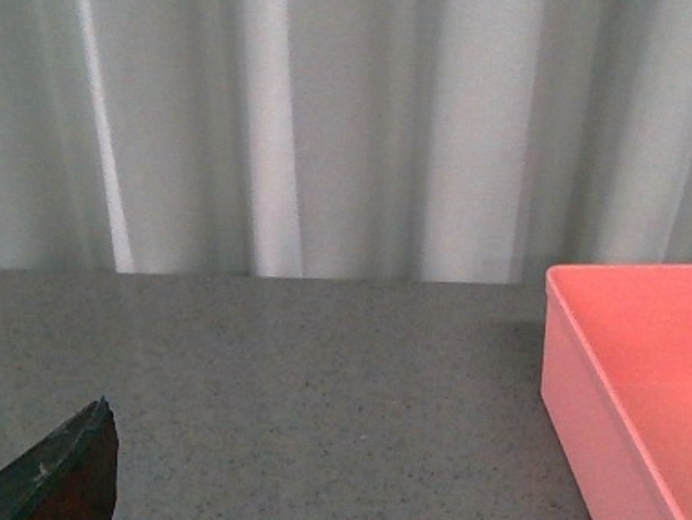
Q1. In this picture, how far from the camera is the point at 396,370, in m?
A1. Somewhere near 0.589 m.

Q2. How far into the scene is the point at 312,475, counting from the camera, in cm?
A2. That's 48.8 cm.

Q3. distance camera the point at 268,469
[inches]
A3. It's roughly 19.4 in from the lens.

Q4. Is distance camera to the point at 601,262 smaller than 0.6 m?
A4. No.

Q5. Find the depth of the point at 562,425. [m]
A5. The camera is 0.500 m from the point at 562,425.

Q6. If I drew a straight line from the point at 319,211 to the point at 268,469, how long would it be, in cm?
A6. About 26.4 cm, straight-line.

